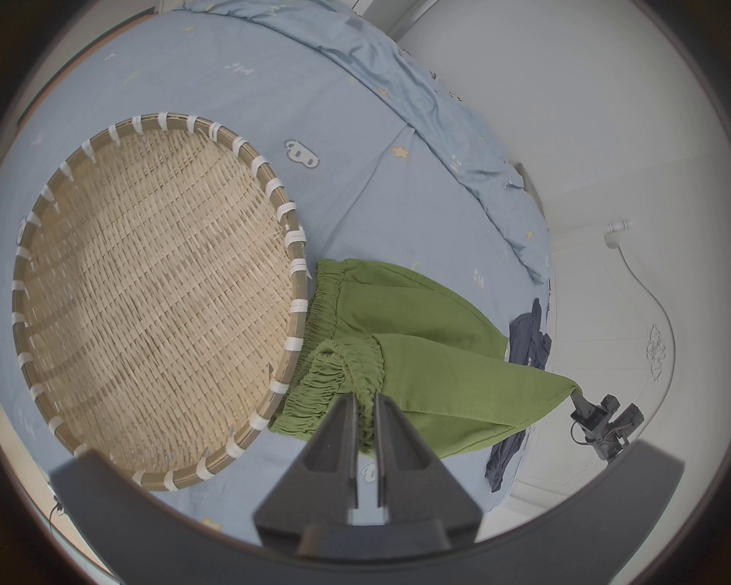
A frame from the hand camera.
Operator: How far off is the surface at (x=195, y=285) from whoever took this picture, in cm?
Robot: From the lens, the surface at (x=195, y=285) is about 14.9 centimetres away.
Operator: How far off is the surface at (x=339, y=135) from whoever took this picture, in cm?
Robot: From the lens, the surface at (x=339, y=135) is about 25.2 centimetres away.
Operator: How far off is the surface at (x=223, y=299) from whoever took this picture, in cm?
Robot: From the lens, the surface at (x=223, y=299) is about 15.8 centimetres away.
